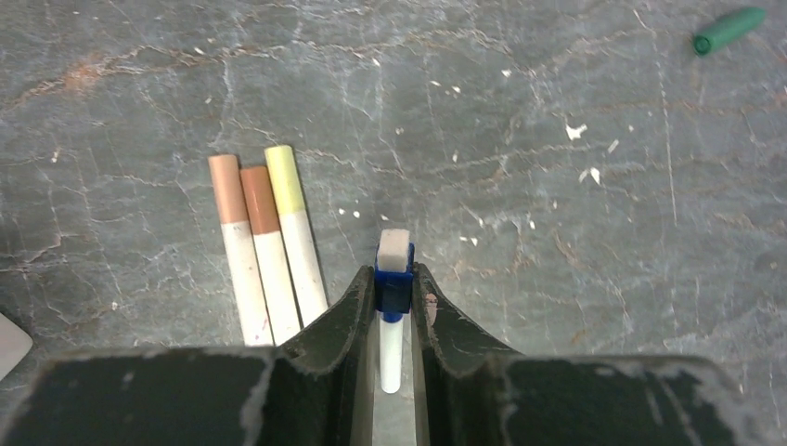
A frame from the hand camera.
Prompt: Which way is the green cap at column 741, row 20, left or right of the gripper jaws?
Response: Right.

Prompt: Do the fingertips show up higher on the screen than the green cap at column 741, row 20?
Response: No.

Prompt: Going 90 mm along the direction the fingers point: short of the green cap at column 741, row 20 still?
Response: Yes.

